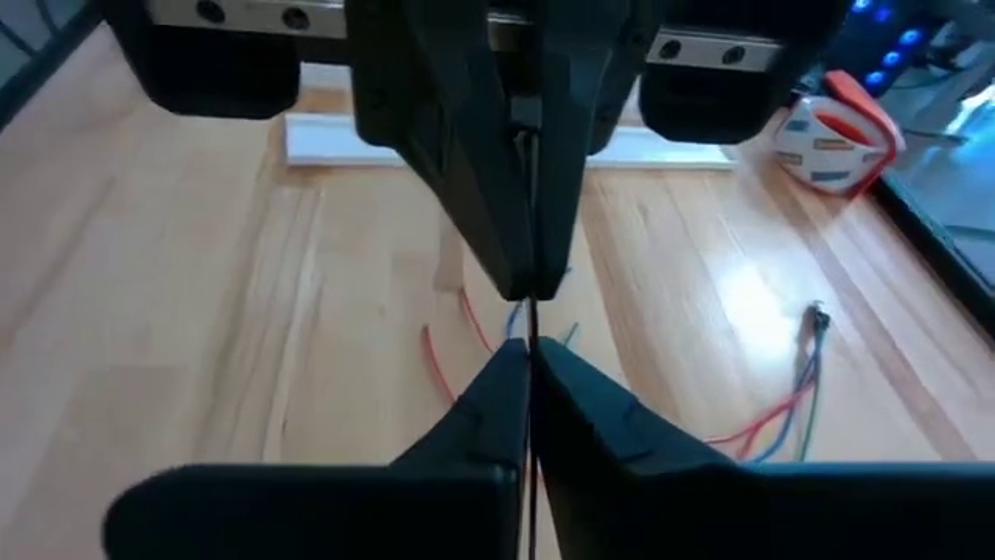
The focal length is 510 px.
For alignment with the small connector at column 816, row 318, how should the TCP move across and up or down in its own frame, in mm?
Shift 219mm right and 97mm down.
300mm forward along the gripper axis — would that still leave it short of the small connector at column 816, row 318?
no
